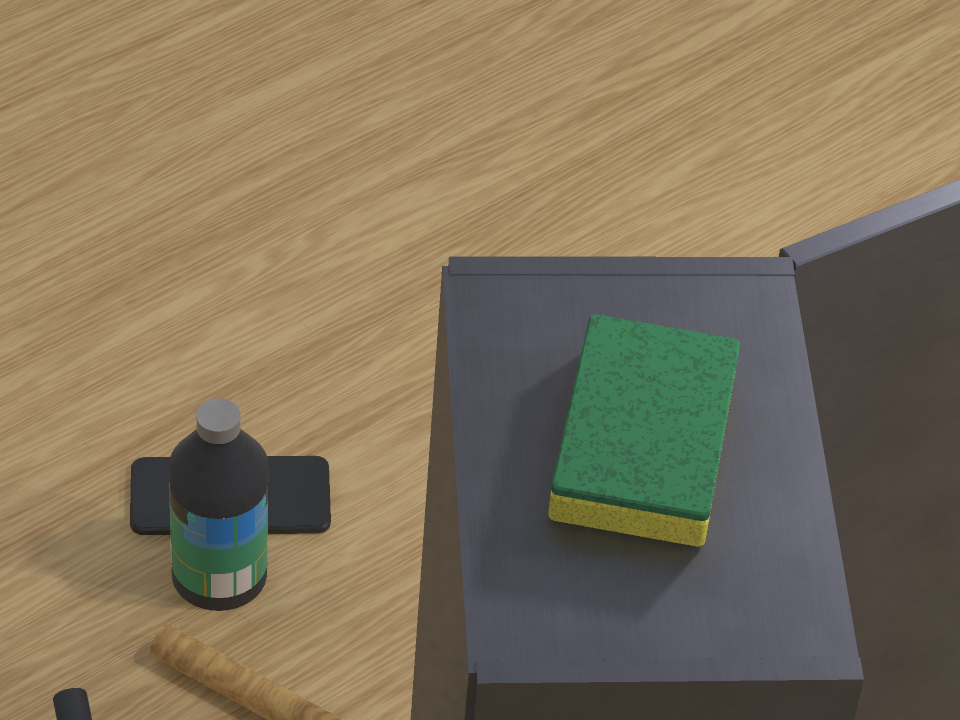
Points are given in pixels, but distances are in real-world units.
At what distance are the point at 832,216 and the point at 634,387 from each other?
111.5 centimetres

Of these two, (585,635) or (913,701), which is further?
(913,701)

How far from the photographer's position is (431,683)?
1608 mm

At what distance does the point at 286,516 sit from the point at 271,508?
0.52 inches

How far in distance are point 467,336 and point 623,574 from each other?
15.8cm

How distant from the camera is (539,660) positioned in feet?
4.47

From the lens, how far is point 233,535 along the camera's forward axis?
2.16 m

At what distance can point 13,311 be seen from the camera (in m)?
2.40

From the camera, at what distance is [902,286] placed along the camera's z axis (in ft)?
5.25

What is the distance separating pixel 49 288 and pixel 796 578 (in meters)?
1.14

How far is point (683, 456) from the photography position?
1.41 m

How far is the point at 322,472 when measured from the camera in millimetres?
2303

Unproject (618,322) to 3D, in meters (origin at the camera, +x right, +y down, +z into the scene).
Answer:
(0.065, -0.018, 1.468)

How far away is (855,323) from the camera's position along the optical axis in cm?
160.0

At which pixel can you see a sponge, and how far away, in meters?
(644, 430), 1.423 meters

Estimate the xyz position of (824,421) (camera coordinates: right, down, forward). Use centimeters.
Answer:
(18.2, 3.2, 165.1)

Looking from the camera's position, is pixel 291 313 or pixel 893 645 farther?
pixel 291 313
